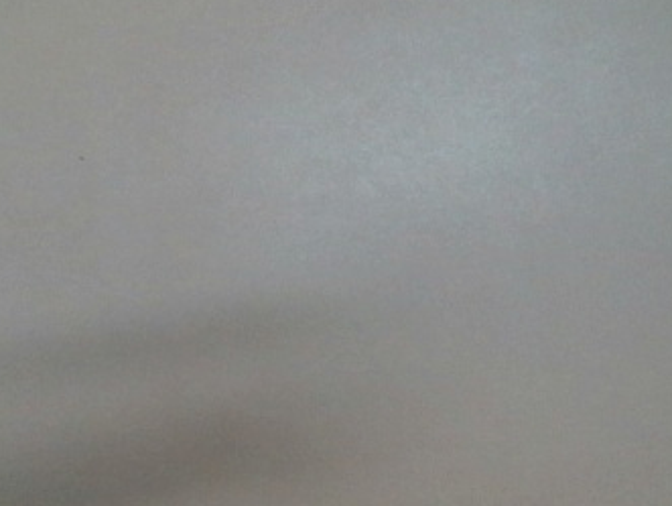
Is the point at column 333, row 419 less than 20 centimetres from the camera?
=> No
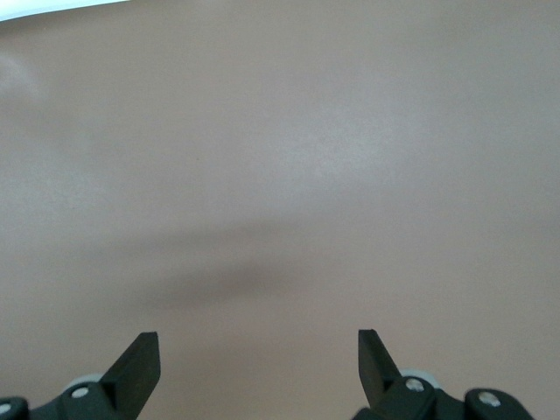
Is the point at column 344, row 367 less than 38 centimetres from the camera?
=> No
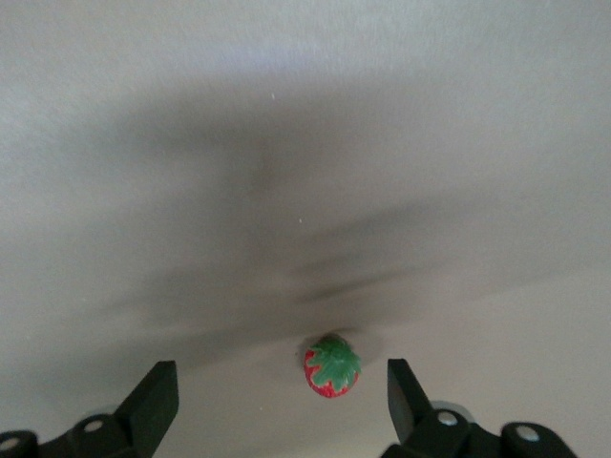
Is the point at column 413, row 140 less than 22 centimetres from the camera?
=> Yes
